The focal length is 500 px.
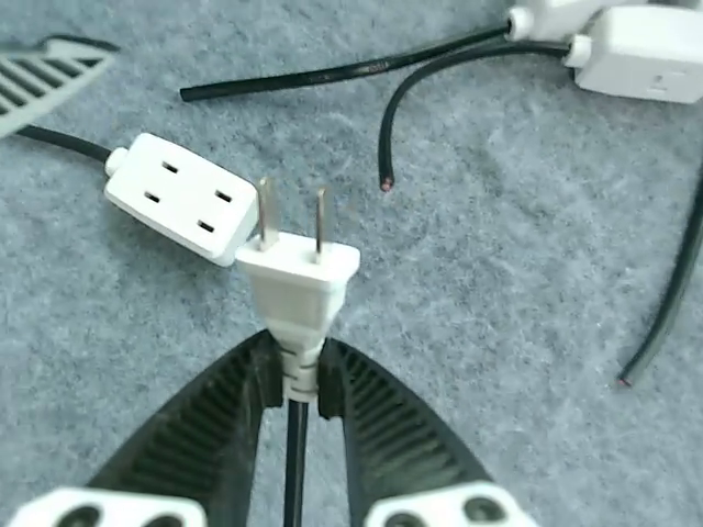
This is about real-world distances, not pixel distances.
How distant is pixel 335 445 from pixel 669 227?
0.160 meters

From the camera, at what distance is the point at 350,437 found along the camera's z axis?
0.313ft

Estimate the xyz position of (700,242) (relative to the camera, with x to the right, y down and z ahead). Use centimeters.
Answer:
(14.2, -0.7, 19.9)

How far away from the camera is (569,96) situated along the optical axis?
0.690ft

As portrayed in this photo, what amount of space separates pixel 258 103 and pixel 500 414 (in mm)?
160

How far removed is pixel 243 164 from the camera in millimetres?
209

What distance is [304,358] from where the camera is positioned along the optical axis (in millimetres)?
124

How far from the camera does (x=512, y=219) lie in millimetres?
205

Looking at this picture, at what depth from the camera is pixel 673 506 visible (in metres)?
0.183

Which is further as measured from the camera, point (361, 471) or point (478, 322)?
point (478, 322)

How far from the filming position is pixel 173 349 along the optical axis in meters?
0.197

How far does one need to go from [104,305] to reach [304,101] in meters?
0.117

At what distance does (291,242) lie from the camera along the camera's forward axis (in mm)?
115

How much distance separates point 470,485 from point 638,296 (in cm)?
15.4

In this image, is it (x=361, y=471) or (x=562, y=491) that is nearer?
(x=361, y=471)

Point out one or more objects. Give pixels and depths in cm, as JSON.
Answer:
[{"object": "two-prong plug", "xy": [298, 269], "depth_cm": 10.9}]

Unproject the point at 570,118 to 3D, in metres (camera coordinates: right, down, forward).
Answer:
(0.095, -0.060, 0.210)
